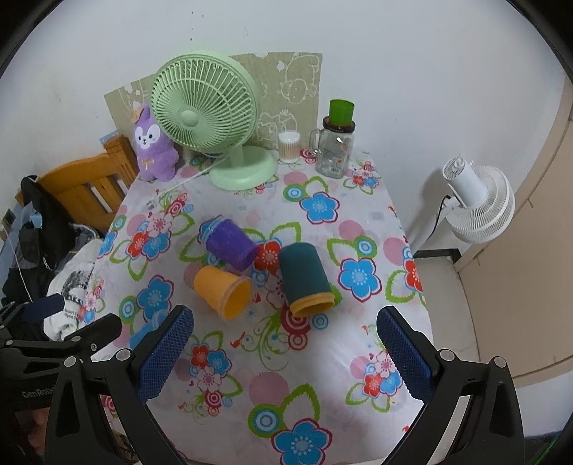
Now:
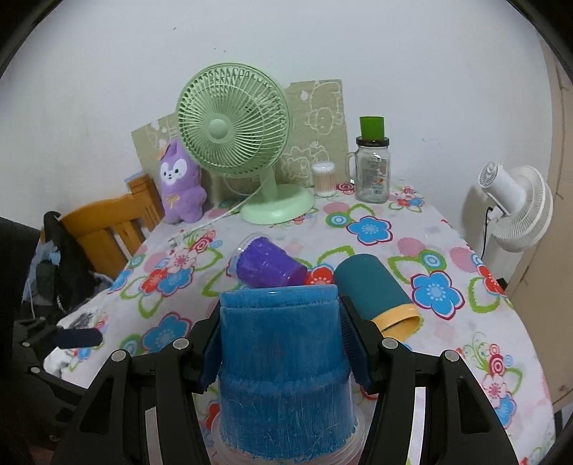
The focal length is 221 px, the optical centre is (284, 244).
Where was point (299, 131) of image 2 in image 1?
[271, 99]
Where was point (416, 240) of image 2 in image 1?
[357, 224]
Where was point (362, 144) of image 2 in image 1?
[327, 128]
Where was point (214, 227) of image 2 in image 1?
[186, 188]
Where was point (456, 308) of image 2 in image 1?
[371, 294]
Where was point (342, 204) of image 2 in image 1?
[302, 175]
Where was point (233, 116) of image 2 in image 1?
[203, 108]
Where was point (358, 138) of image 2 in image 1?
[325, 120]
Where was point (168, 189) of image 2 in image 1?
[143, 153]
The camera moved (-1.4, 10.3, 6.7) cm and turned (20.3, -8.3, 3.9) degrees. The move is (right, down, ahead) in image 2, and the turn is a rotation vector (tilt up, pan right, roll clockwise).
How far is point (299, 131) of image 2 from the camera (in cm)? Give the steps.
In image 1: (271, 99)
Lens distortion: too large to triangulate
Estimated depth ≈ 50.0 cm
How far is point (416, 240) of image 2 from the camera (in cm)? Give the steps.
In image 1: (357, 224)
Lens distortion: too large to triangulate
Estimated depth ≈ 33.1 cm
